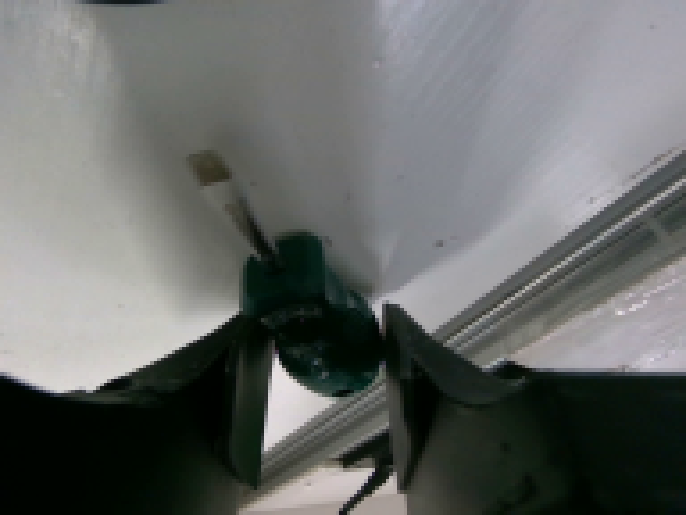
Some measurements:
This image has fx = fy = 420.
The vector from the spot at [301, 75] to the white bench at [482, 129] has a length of 2 inches.
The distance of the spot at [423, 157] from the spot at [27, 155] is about 3 inches.
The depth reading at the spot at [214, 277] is 5 inches.
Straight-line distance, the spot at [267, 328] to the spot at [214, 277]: 1 inch.
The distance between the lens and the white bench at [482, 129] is 4 inches.
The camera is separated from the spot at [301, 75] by 3 inches.
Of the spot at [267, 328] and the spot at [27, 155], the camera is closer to the spot at [27, 155].
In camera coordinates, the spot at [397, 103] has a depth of 4 inches.
